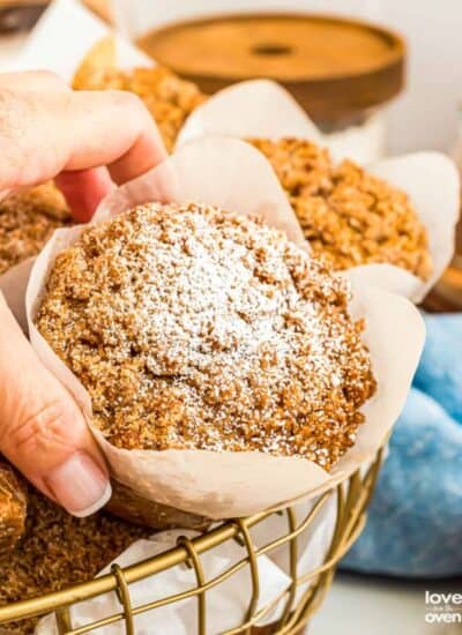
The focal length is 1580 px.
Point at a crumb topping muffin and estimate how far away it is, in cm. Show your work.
Location: (207, 335)
Edge pixels: (50, 275), (369, 397)
Apparent span = √((369 - 50)² + (397 - 275)²) = 342 px
Real span ≈ 7.3 cm
Depth = focal length · real span / apparent span = 1580 · 7.3 / 342 = 33.7 cm
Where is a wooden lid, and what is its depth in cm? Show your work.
Location: (289, 58)
Edge pixels: (139, 42), (402, 72)
Apparent span = √((402 - 139)² + (72 - 42)²) = 265 px
Real span ≈ 11.4 cm
Depth = focal length · real span / apparent span = 1580 · 11.4 / 265 = 68.0 cm
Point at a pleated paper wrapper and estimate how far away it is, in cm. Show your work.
Location: (399, 172)
Edge pixels: (216, 94), (454, 234)
Apparent span = √((454 - 216)² + (234 - 94)²) = 276 px
Real span ≈ 7.5 cm
Depth = focal length · real span / apparent span = 1580 · 7.5 / 276 = 42.9 cm
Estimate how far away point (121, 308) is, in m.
0.337
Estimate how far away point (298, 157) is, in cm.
40.6
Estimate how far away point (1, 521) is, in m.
0.320
